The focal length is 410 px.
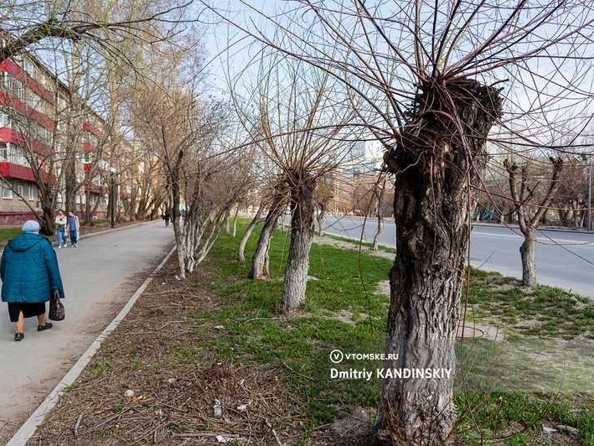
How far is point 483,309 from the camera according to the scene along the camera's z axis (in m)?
7.86

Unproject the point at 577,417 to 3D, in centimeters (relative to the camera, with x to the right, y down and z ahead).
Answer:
(226, 157, 341)

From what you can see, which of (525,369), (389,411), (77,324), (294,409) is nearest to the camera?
(389,411)

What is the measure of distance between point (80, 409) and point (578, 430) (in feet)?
13.2

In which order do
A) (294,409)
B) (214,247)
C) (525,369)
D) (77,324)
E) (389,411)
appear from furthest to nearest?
(214,247)
(77,324)
(525,369)
(294,409)
(389,411)

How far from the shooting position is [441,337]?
2.63m

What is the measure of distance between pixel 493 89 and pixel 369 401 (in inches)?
103

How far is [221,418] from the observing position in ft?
11.0

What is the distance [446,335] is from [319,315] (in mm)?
4171

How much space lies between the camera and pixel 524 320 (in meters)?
7.10

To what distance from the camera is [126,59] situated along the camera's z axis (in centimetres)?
648

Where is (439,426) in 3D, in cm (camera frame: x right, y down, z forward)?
(92, 131, 270)

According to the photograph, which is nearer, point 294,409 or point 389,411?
point 389,411

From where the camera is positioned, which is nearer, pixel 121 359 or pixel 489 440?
pixel 489 440

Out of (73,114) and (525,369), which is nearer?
(525,369)

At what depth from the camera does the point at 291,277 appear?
22.2 ft

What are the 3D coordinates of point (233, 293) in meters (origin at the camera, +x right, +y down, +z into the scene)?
(-1.27, 1.41, 8.17)

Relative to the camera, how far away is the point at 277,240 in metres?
24.7

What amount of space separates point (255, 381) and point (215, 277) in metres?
6.30

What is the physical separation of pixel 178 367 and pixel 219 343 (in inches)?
33.7

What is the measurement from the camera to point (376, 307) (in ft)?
24.7

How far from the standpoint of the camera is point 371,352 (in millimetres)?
4915

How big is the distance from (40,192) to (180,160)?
1550cm
